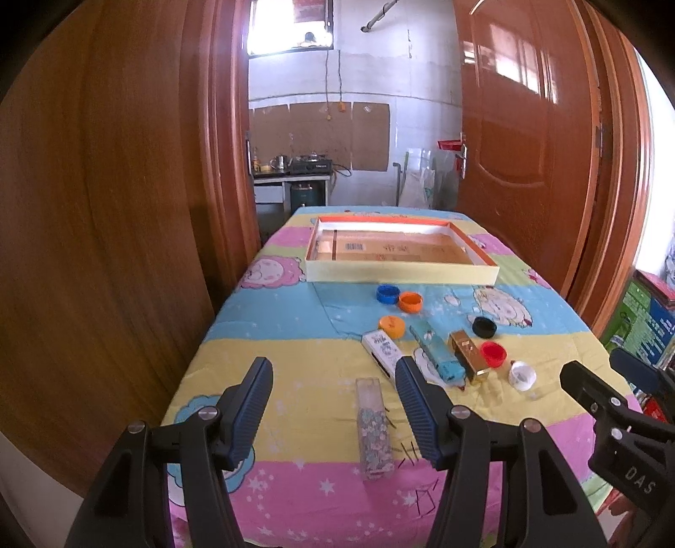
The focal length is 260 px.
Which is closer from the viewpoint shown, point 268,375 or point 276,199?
point 268,375

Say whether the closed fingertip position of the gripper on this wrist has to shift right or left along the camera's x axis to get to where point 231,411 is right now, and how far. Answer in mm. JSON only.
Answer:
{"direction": "left", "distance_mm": 34}

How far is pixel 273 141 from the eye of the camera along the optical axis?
2005 mm

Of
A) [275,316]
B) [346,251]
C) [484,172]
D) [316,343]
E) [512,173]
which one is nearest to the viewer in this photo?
[316,343]

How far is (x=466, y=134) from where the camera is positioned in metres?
0.968

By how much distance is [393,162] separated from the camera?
209.0 cm

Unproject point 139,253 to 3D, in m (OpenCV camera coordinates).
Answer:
(-0.173, -0.036, 0.179)

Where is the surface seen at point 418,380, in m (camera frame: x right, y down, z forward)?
(0.033, 0.034, 0.094)

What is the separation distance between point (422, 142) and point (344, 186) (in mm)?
856

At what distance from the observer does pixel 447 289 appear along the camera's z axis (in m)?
0.342

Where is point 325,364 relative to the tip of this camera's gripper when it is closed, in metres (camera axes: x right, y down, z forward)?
(-0.008, 0.030, 0.100)

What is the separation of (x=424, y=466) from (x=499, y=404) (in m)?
0.093

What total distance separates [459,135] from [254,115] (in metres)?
1.911

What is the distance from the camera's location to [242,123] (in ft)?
1.095

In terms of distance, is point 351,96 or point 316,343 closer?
point 316,343

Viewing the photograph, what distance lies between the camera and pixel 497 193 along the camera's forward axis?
83.0 centimetres

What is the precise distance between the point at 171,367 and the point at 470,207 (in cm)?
128.4

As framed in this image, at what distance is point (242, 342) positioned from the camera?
0.253m

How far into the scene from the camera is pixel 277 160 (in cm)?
205.3

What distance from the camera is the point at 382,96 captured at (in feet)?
5.769

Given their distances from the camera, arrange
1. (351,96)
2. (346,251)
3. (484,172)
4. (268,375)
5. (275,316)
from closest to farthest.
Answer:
(268,375), (275,316), (346,251), (484,172), (351,96)

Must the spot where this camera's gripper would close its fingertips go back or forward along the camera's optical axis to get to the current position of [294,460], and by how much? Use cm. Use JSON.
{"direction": "forward", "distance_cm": 2.0}

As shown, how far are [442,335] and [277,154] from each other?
91.36 inches

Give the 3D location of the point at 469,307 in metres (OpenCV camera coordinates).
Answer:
(0.176, 0.016, 0.306)

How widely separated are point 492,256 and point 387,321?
13.19 inches

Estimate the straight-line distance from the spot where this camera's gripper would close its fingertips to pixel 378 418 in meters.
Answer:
0.069

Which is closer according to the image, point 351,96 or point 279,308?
point 279,308
